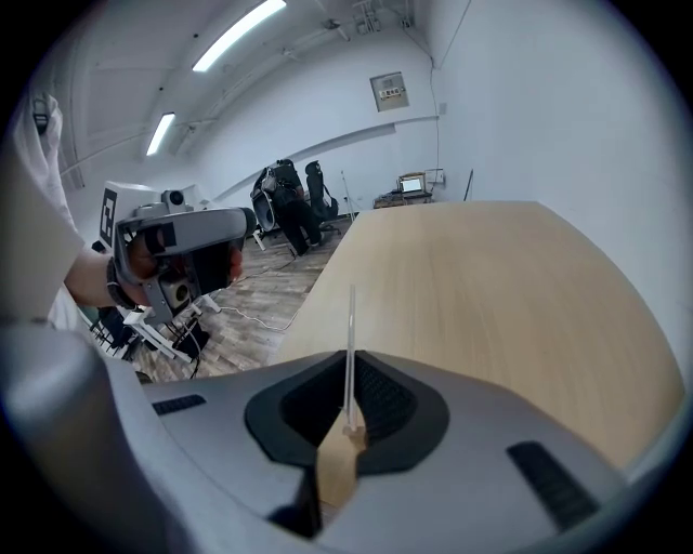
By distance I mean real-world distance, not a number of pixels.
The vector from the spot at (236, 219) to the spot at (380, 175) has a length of 296.9 centimeters.
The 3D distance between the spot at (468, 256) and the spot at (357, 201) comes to 288.9 centimeters.
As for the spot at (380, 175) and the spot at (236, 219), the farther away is the spot at (380, 175).
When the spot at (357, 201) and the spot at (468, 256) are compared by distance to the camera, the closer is the spot at (468, 256).
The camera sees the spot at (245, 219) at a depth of 11.4 centimeters.
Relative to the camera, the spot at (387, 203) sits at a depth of 255.2 centimeters.
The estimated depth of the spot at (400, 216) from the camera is 69.1 centimeters.
